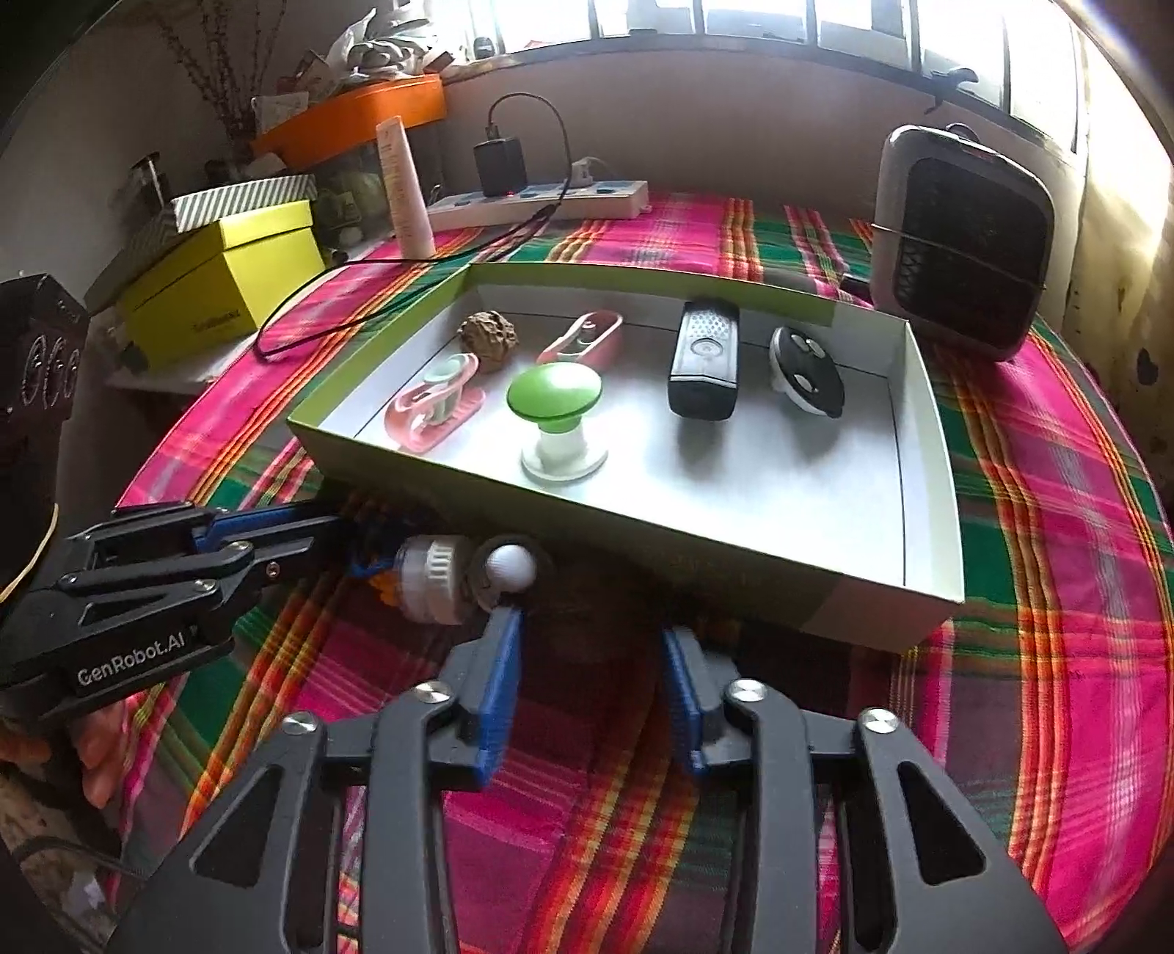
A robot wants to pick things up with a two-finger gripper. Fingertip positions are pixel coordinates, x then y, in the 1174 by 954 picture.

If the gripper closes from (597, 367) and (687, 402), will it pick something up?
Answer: No

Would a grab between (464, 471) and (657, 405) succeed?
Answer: Yes

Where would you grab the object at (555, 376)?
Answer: [[493, 454], [635, 424]]

